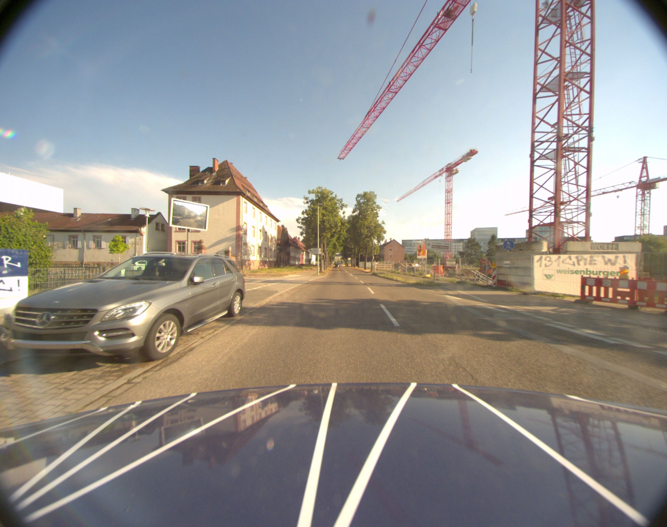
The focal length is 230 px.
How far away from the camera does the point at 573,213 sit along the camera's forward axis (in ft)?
48.7

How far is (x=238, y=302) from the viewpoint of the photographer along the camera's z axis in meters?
6.72

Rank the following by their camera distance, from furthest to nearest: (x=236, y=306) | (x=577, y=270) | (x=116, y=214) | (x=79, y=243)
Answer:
1. (x=116, y=214)
2. (x=79, y=243)
3. (x=577, y=270)
4. (x=236, y=306)

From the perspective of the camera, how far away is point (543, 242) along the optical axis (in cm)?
1337

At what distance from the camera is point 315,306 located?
8.92 m

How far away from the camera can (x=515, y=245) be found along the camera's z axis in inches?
524

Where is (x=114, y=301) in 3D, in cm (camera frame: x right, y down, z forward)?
(-327, 53, 348)

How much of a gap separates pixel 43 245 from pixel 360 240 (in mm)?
43687

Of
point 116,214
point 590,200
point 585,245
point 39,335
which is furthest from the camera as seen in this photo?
point 116,214

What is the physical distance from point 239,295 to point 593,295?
13.2 meters

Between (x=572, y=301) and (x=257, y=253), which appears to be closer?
(x=572, y=301)

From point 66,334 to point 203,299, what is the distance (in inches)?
81.8

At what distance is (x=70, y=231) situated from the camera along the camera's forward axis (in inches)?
1369

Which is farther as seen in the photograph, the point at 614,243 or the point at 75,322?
the point at 614,243

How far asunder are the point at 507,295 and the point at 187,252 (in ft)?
126

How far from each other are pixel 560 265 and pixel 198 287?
13959 millimetres

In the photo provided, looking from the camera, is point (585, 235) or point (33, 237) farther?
point (585, 235)

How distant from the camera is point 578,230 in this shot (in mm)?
14686

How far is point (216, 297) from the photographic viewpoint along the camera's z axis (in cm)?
552

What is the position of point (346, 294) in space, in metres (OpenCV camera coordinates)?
(0.61, 1.45, 11.94)

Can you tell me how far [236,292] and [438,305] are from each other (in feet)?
23.6

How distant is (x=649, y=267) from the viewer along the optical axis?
112 ft

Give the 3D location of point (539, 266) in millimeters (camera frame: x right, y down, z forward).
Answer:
(9818, 7, 11223)
